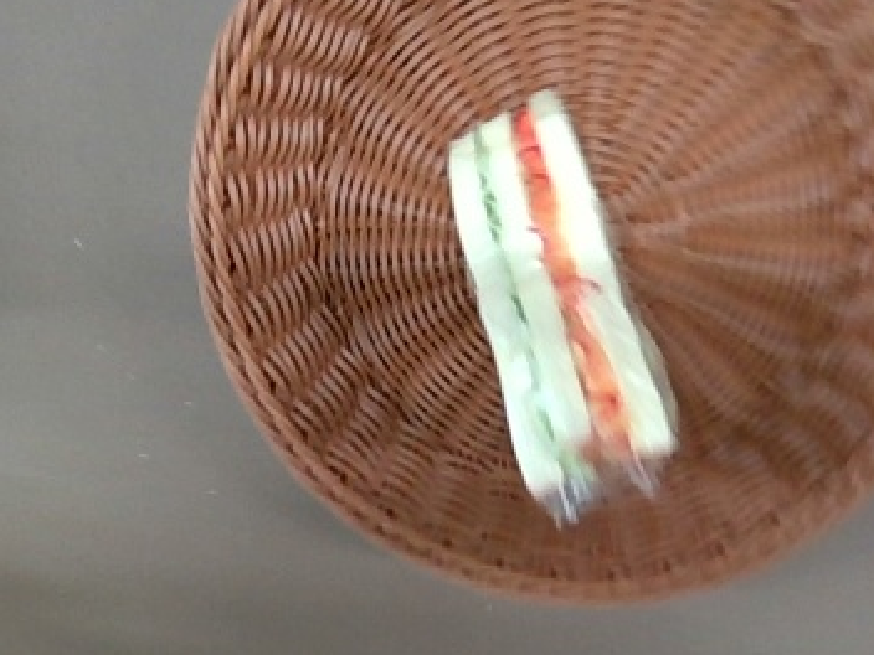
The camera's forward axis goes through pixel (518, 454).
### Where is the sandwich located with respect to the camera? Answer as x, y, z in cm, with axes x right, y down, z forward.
1.3, -4.8, 32.0

